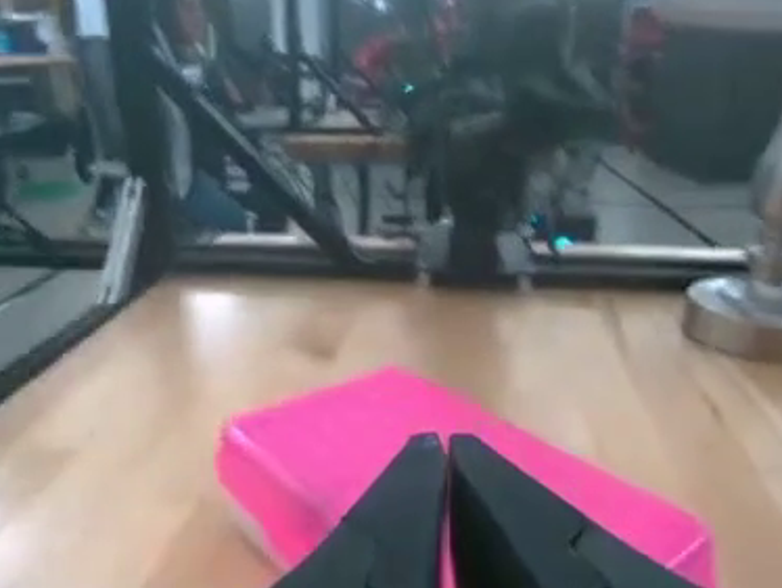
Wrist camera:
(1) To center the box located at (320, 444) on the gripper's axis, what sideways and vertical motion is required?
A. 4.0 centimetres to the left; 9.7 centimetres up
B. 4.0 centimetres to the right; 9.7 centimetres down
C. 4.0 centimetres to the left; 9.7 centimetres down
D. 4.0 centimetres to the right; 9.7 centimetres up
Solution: C
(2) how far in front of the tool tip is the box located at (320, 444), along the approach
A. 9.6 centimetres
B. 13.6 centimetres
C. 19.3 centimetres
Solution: C
